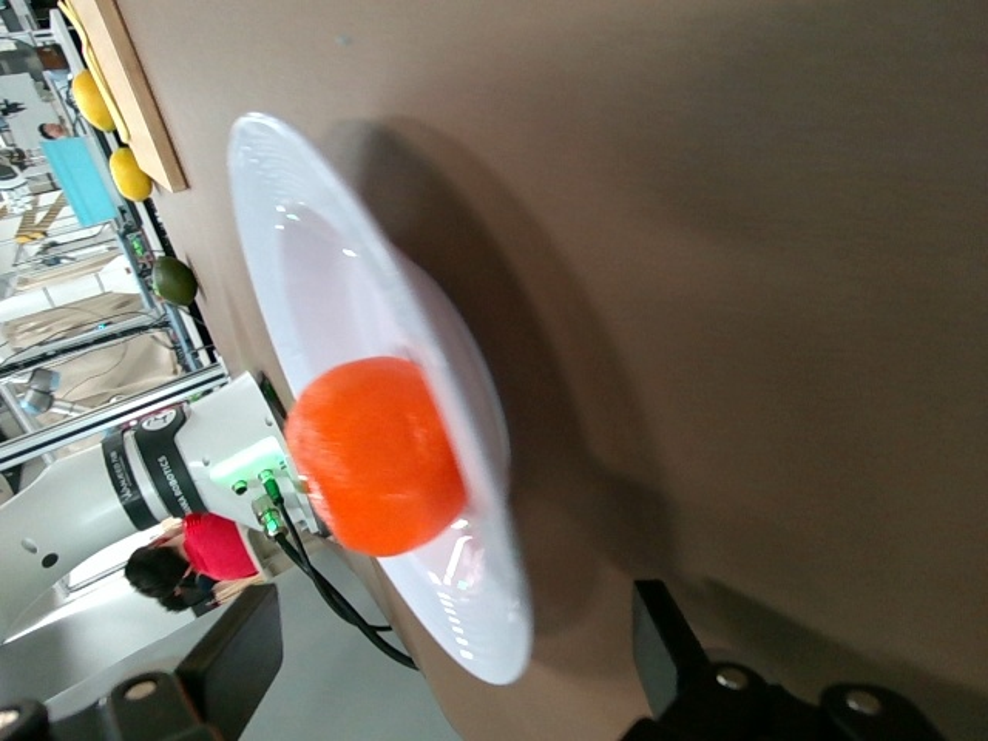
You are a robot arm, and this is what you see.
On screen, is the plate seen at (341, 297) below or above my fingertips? Above.
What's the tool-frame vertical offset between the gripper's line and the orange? Up 3.5 centimeters.
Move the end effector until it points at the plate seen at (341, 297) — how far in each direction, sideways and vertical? Left 5.5 centimeters and up 8.1 centimeters.
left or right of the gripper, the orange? Left.
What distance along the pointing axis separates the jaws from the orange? 4.2 centimeters.
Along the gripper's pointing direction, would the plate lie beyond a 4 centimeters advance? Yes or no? Yes.
